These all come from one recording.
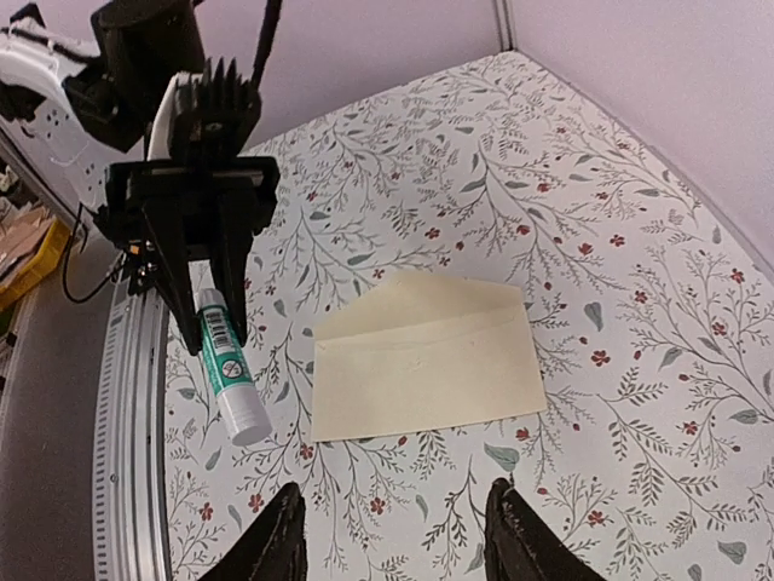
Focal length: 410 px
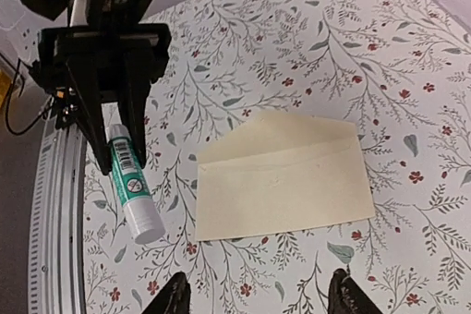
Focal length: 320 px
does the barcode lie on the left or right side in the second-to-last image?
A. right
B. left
B.
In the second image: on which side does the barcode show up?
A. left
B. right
A.
